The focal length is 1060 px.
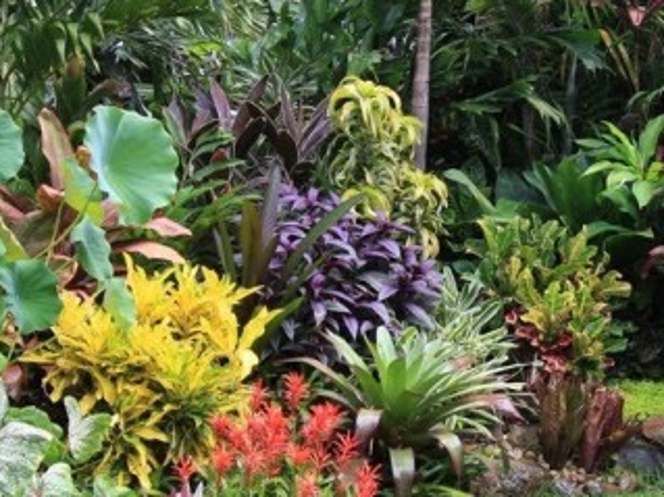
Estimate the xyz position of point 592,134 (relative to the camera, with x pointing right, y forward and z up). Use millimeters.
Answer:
(1730, 6962, 760)

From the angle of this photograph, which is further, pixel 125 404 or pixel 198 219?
pixel 198 219

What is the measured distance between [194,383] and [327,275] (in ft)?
4.20

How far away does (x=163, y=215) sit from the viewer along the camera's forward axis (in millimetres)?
4663

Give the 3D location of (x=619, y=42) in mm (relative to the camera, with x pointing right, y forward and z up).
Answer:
(1742, 6362, 1247)

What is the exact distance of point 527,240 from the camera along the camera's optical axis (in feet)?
18.4

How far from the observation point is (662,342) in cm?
558

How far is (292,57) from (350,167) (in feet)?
4.59

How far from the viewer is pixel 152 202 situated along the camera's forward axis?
345 cm

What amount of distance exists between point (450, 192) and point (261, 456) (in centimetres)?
329

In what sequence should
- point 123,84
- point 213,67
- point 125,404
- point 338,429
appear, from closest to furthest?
point 125,404 < point 338,429 < point 123,84 < point 213,67

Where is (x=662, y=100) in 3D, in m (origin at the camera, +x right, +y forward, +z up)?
(2.14, 6.75, 0.95)

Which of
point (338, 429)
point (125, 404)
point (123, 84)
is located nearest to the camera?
point (125, 404)

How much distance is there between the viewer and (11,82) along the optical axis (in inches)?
203

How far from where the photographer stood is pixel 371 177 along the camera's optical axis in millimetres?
5643

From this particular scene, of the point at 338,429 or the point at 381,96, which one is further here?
the point at 381,96

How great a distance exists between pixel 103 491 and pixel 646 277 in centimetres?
354

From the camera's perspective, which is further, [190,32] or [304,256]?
[190,32]

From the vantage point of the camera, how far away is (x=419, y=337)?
449 centimetres

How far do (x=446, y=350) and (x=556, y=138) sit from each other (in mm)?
3022

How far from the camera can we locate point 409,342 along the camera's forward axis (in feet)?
14.7

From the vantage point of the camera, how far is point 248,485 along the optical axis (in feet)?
11.9

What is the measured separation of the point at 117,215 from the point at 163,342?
0.47 metres
